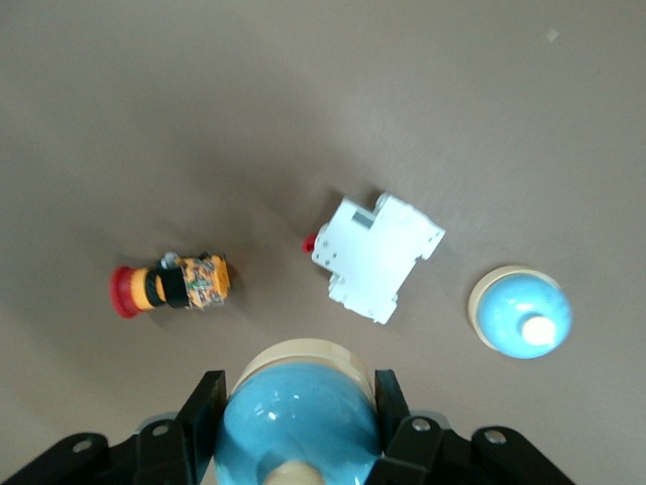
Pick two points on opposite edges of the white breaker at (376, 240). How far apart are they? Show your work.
Actual size ≈ 7.6 cm
Endpoints: (337, 300), (402, 201)
Size in pixels = √((402 - 337)² + (300 - 201)²) = 118 px
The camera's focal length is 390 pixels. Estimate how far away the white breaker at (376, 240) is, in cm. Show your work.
Depth = focal length × actual size / size in pixels = 390 × 7.6 / 118 = 25.1 cm
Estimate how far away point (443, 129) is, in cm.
26.5
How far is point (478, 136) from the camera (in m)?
0.265
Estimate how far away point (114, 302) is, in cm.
26.7
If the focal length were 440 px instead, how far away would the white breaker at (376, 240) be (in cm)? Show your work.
Depth = focal length × actual size / size in pixels = 440 × 7.6 / 118 = 28.3 cm
